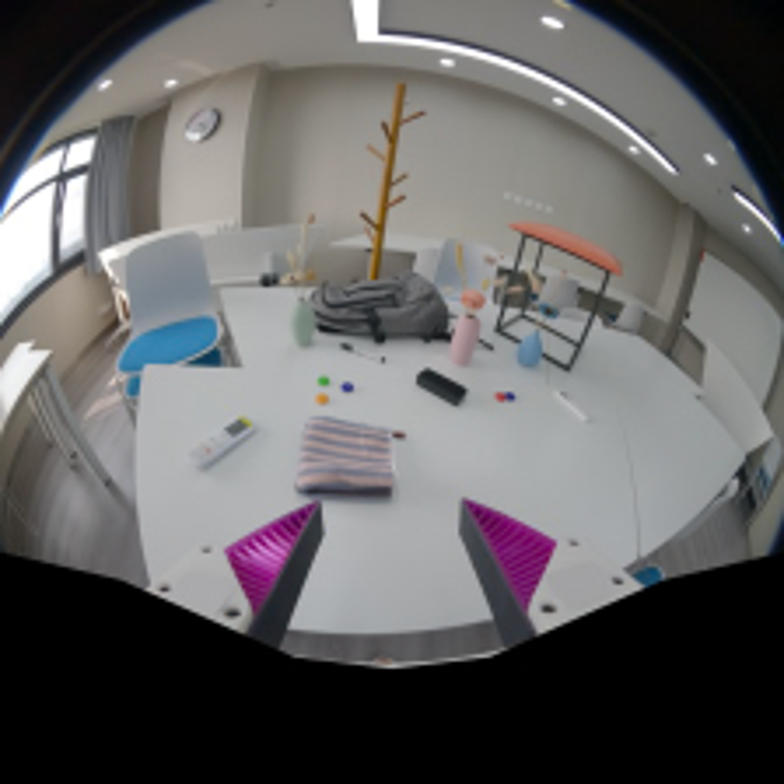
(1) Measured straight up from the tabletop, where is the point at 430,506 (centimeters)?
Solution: 0.0 cm
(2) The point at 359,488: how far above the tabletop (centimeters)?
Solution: 1.9 cm
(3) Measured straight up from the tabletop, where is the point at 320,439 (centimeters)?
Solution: 2.2 cm
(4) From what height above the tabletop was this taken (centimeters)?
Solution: 47.2 cm
